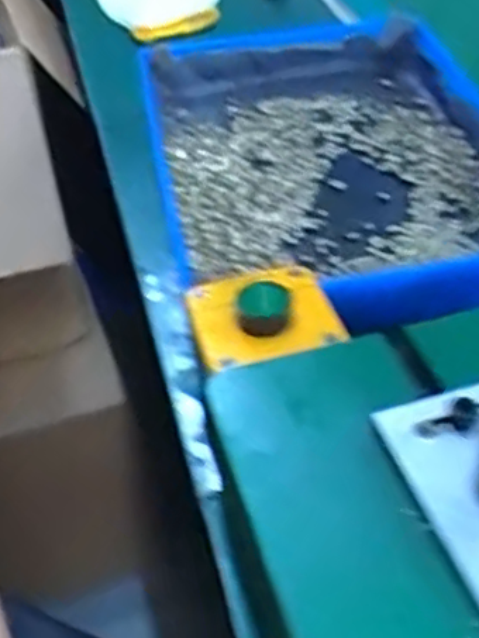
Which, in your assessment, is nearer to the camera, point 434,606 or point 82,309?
point 434,606

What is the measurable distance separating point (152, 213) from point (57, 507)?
649mm

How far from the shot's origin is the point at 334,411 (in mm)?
337

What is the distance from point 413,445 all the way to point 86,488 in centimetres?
83.5

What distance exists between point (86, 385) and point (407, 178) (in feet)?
1.595

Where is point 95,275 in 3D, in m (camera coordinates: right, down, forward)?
(-0.175, -0.052, 0.985)

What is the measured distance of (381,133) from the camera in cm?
60.3

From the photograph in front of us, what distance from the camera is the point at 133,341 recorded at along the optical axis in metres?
1.010

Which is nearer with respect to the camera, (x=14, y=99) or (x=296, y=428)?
(x=296, y=428)

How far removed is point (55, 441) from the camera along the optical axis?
3.584 feet

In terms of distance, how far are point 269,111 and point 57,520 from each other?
68.9cm

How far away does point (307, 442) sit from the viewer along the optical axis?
334mm

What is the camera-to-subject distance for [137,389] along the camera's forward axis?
1027 mm

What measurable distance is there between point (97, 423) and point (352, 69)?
0.595 metres

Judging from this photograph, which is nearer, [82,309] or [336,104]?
[336,104]

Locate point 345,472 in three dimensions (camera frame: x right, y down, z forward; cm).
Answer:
(4.3, 6.1, 32.0)

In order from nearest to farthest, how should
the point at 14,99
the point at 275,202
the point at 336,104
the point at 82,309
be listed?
1. the point at 275,202
2. the point at 336,104
3. the point at 14,99
4. the point at 82,309

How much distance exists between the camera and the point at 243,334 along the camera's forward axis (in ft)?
1.274

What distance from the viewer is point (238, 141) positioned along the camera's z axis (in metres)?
0.611

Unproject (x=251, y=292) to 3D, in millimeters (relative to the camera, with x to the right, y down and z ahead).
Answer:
(6, -13, 397)

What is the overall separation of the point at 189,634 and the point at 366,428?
0.797m

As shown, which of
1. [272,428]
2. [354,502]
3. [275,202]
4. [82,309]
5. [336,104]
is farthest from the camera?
[82,309]

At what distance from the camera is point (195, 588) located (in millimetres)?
1030
